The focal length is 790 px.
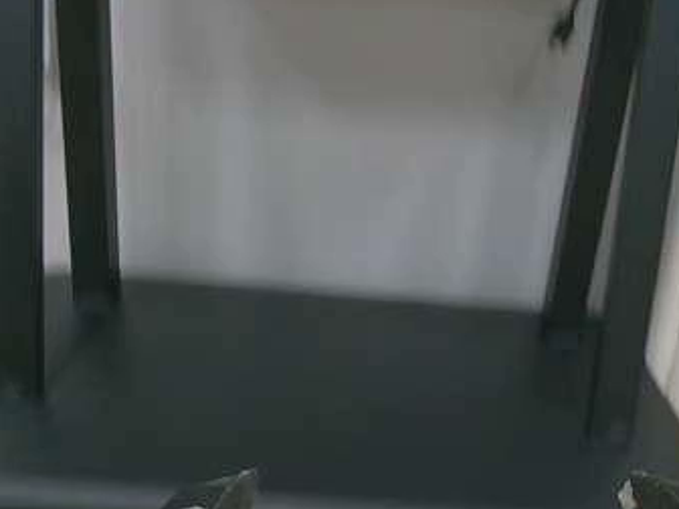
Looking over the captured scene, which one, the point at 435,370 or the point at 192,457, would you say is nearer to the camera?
the point at 192,457

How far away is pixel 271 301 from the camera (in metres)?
0.882

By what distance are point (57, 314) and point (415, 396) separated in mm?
373

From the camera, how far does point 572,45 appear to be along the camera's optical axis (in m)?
0.897

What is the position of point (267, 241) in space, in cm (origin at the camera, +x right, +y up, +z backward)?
(-8.8, 1.5, -100.7)

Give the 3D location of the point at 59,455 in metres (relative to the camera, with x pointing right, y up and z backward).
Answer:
(-0.211, -0.153, -0.609)

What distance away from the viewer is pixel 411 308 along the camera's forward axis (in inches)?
35.19

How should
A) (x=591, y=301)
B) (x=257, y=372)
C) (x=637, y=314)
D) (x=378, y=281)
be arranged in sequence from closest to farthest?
(x=637, y=314) < (x=257, y=372) < (x=591, y=301) < (x=378, y=281)

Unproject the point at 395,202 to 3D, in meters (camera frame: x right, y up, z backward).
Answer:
(0.069, 0.063, -0.979)

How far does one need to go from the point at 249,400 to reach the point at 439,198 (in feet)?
1.299

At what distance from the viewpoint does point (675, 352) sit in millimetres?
839

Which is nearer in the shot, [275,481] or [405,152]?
[275,481]

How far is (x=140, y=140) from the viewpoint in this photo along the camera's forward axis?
0.980m

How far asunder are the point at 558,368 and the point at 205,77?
0.520 metres

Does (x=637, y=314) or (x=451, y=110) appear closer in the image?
(x=637, y=314)

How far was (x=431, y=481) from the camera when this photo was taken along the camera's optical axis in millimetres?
601

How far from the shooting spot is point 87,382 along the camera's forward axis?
704mm

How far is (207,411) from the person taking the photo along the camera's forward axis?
26.57 inches

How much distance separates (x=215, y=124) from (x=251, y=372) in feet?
1.162

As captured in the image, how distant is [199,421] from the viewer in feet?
2.169

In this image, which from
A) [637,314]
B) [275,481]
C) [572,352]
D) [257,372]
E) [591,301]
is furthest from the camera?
[591,301]

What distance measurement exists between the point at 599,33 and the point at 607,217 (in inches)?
8.02
